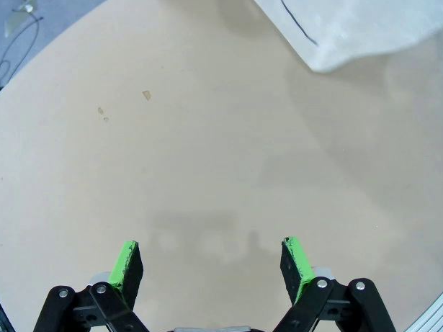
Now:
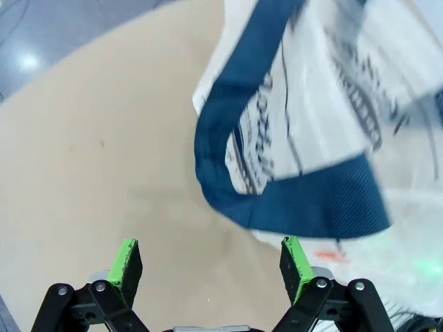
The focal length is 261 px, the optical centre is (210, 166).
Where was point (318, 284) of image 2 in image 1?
on the gripper
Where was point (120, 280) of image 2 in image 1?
on the gripper
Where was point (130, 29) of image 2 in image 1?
out of view
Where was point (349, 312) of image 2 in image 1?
on the gripper
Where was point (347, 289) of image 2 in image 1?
on the gripper
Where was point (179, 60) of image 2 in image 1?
out of view
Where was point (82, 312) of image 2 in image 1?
on the gripper
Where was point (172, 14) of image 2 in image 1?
out of view
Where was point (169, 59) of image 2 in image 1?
out of view
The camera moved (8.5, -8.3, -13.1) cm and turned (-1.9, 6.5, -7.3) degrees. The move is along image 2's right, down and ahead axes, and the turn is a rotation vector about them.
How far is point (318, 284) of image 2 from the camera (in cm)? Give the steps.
Same point in image 1: it moves with the camera, so can't triangulate
Depth by eye ~ 9.4 cm
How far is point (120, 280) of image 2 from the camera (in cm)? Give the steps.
Same point in image 1: it moves with the camera, so can't triangulate
Depth by eye ~ 10.3 cm
